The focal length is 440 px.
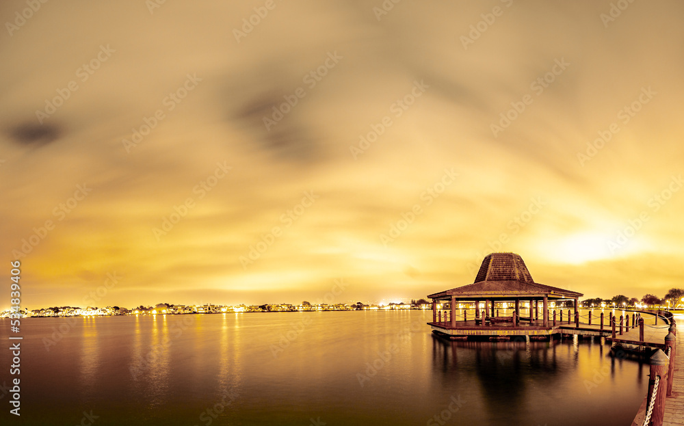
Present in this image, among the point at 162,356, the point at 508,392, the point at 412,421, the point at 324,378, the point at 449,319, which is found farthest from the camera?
the point at 449,319

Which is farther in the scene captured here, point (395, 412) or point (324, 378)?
point (324, 378)

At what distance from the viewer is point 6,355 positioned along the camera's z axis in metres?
44.3

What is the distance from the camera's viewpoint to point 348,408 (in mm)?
19266

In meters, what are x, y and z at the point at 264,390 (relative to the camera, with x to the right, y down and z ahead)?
(-4.13, 9.42, 23.42)

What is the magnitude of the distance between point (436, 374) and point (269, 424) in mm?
12055

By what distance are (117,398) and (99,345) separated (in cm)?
3558

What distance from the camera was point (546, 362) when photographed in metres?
28.0

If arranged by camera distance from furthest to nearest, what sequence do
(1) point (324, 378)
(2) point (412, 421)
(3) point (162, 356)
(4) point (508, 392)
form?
1. (3) point (162, 356)
2. (1) point (324, 378)
3. (4) point (508, 392)
4. (2) point (412, 421)

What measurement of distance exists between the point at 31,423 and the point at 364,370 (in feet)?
58.7

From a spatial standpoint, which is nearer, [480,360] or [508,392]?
[508,392]

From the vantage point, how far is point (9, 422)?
18.4 metres

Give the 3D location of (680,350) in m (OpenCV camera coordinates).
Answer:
(14.71, 5.97, 19.12)

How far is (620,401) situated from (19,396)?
94.4 feet

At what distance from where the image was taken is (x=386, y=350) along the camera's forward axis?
39719 mm

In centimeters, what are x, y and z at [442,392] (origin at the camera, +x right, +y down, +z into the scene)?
(485, 871, 2133)

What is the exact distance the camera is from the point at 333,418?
1772 centimetres

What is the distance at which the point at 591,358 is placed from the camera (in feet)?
94.4

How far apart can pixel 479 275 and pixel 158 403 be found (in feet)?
109

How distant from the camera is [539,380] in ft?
75.2

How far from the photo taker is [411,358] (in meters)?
32.7

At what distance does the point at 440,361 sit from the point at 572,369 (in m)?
8.20

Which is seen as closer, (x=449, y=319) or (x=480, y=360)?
(x=480, y=360)
